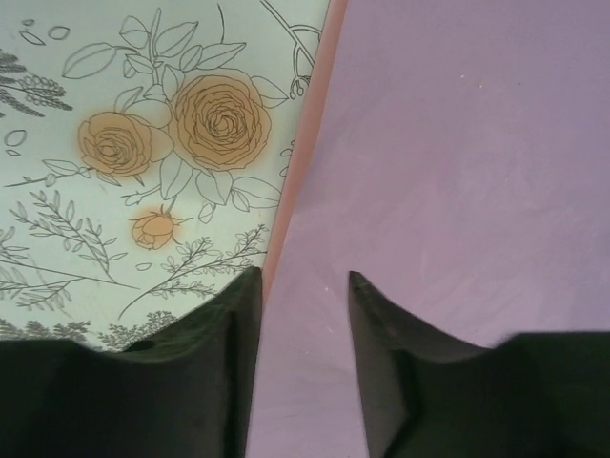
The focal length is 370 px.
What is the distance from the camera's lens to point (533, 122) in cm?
17.3

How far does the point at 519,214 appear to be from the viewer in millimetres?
199

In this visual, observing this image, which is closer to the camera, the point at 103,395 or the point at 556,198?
the point at 103,395

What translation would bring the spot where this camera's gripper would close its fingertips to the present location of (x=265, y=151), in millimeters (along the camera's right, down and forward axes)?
(-16, -52, 8)

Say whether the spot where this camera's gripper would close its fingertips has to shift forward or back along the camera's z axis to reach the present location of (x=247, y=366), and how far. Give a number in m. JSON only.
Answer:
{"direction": "back", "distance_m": 0.036}

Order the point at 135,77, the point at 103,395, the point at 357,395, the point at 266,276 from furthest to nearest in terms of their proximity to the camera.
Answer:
the point at 357,395, the point at 266,276, the point at 135,77, the point at 103,395

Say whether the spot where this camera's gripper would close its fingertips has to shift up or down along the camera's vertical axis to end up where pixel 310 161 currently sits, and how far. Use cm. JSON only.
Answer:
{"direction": "up", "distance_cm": 4.8}

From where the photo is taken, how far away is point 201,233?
6.73 inches

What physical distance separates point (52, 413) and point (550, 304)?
279 mm

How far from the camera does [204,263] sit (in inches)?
7.06

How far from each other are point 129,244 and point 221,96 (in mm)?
78

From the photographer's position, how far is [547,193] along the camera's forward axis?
0.195 metres

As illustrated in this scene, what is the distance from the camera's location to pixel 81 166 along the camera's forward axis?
146mm

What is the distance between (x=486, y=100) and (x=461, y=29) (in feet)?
0.111

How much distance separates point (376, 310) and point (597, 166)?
0.172 m

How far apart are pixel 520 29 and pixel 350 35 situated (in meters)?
0.073

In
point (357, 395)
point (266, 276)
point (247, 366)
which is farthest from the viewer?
point (357, 395)

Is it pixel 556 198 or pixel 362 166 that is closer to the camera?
pixel 362 166

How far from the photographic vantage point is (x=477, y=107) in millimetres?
165

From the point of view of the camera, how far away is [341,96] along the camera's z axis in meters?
0.151

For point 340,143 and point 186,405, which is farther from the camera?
point 340,143

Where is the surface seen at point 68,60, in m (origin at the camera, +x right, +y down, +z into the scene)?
(-0.080, -0.058, 0.127)

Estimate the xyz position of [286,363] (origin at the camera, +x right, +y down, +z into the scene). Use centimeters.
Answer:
(-0.9, 8.0, 22.5)

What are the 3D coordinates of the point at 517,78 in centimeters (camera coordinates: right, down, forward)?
(9.4, -6.6, 16.1)

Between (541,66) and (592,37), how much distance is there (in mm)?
23

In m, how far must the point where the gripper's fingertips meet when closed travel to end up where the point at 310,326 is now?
0.074

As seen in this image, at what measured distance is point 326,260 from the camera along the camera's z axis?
19.2 cm
